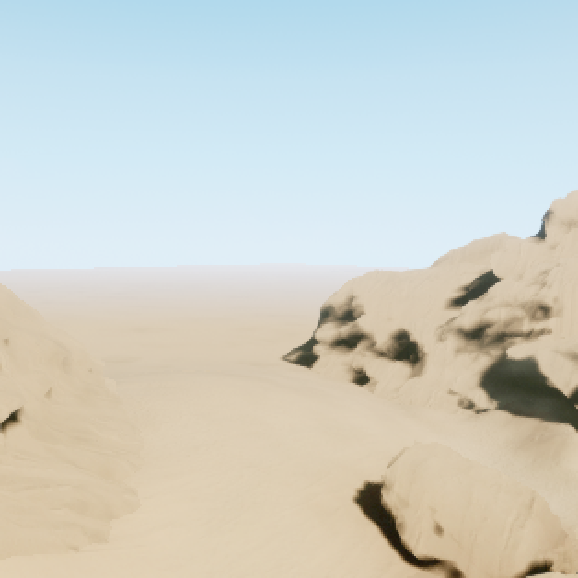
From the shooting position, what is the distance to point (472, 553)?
30.0 meters

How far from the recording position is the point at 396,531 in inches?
1303

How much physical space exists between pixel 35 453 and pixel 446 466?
72.3 feet

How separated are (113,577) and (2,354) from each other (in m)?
11.9

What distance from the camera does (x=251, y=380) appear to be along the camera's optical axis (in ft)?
199

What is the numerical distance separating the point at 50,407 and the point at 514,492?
2665cm

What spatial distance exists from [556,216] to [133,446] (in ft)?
221

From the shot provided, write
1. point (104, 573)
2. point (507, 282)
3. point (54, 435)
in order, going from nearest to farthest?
point (104, 573), point (54, 435), point (507, 282)

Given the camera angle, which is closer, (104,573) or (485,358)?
(104,573)

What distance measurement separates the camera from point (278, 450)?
1580 inches

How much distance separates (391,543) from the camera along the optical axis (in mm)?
32615

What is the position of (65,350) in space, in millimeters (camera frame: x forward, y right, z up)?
(36679, -14298, -3962)

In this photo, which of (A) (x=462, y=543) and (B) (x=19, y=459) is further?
(A) (x=462, y=543)

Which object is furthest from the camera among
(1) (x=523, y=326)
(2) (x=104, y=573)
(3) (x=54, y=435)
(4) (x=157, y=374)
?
(1) (x=523, y=326)

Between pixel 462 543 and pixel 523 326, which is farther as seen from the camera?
pixel 523 326

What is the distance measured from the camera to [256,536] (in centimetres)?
2984

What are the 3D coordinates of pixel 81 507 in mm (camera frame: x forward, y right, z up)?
(26063, -9361, -9829)

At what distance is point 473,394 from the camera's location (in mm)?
66698

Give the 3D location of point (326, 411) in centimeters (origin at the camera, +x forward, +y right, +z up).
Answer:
(5236, 317, -1082)

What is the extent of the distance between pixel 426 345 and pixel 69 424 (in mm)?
54006

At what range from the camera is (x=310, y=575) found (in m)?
28.1

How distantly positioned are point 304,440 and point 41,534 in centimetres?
2265

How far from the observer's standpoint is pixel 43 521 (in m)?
23.6
